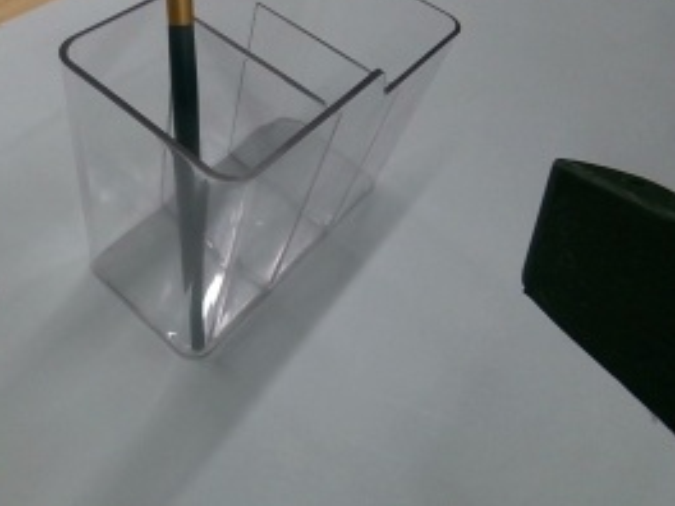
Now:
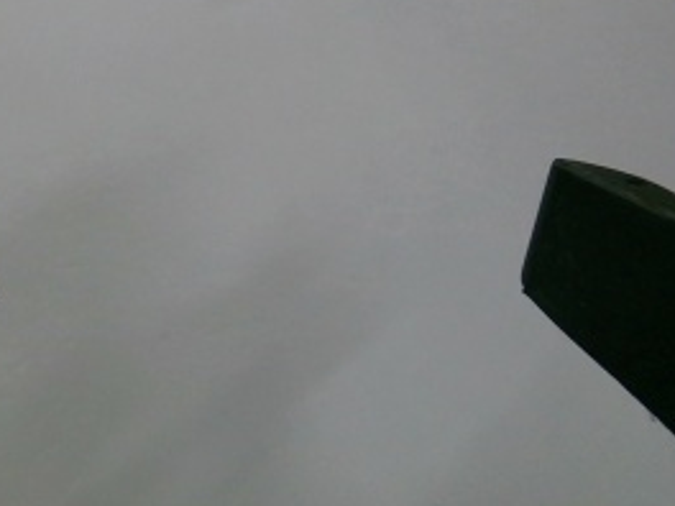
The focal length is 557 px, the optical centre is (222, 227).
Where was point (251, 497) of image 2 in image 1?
out of view
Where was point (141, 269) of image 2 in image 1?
out of view
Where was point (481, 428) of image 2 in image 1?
out of view
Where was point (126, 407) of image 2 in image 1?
out of view
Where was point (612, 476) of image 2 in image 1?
out of view
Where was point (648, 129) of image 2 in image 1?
out of view
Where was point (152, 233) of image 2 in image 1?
out of view
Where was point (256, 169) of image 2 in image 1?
out of view
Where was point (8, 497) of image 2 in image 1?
out of view
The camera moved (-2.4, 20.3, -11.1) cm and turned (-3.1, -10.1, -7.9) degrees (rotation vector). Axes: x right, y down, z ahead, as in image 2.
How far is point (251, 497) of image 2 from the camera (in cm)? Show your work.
Same point in image 1: out of view, so can't triangulate
Depth ≈ 16.2 cm
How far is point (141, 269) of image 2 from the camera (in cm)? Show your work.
Same point in image 1: out of view, so can't triangulate
Depth ≈ 19.9 cm
